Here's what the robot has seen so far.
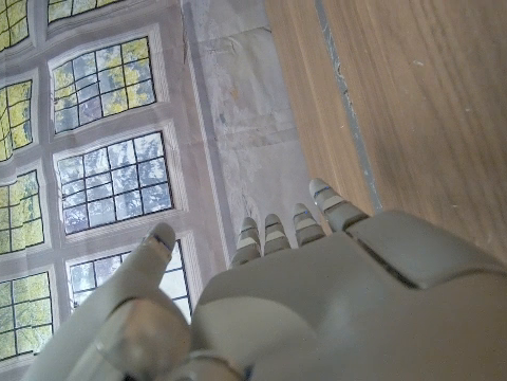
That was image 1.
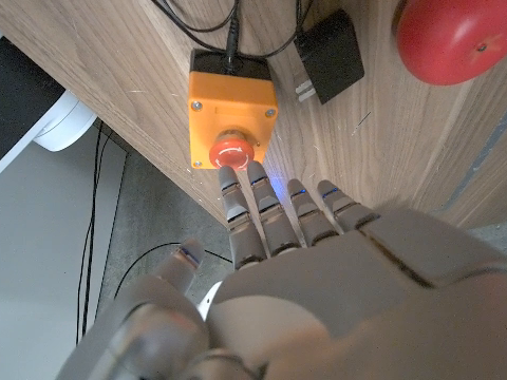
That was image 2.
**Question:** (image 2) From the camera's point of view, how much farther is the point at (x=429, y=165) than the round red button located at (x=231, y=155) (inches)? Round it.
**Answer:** 8 inches.

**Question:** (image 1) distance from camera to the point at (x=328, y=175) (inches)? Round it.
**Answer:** 15 inches.

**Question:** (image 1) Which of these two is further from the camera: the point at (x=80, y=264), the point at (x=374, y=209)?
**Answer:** The point at (x=80, y=264).

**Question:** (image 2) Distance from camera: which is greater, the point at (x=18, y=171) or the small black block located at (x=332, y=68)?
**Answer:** The point at (x=18, y=171).

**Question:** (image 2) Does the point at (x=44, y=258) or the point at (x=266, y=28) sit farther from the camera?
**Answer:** The point at (x=44, y=258).

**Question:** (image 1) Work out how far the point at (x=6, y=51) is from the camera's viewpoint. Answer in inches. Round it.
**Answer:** 25 inches.

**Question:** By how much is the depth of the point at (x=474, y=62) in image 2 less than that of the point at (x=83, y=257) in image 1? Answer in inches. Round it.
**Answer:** 13 inches.

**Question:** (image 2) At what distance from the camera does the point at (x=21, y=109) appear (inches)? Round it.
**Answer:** 15 inches.

